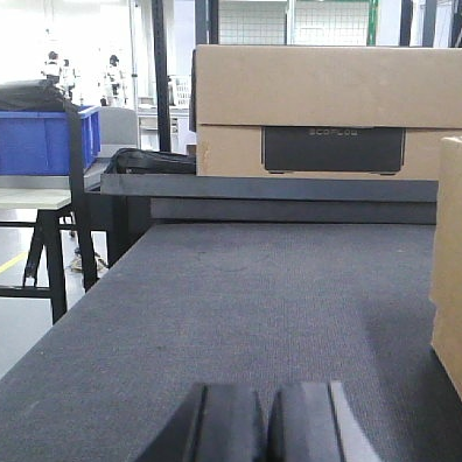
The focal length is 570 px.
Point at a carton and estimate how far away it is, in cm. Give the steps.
Pixel: (282, 111)
Edges: (332, 176), (335, 47)
Apparent size = sqrt((335 - 332)^2 + (176 - 47)^2) = 129 px
True size: about 21.5 cm
Depth = focal length * true size / apparent size = 570 * 21.5 / 129 = 95.0 cm
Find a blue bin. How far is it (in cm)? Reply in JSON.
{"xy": [30, 140], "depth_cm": 149.6}
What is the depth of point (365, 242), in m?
0.896
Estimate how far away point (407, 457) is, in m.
0.381
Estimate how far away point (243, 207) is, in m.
1.013
